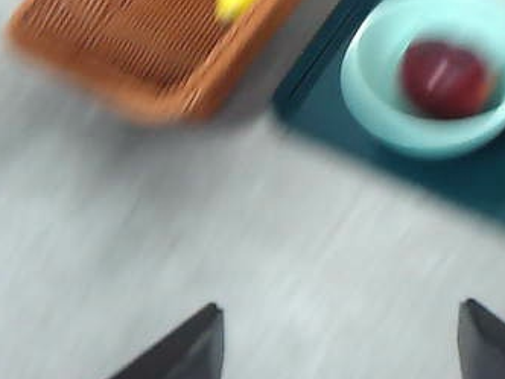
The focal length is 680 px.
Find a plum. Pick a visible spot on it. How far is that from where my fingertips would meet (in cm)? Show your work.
Where the fingertips would meet: pixel (343, 324), depth ~ 12.3 cm
Plum: pixel (444, 78), depth ~ 42.0 cm
Forward = object depth - fingertip depth = 42.0 - 12.3 = 29.7 cm
Right of the fingertips ~ 6.5 cm
Down from the fingertips ~ -7.9 cm
Distance = sqrt(forward**2 + right**2 + down**2) = sqrt(29.7**2 + 6.5**2 + (-7.9)**2) = 31.4 cm
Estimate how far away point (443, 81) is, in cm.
42.0
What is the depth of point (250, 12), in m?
0.481
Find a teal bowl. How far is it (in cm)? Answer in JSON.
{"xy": [479, 12], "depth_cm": 45.6}
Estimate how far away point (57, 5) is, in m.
0.553
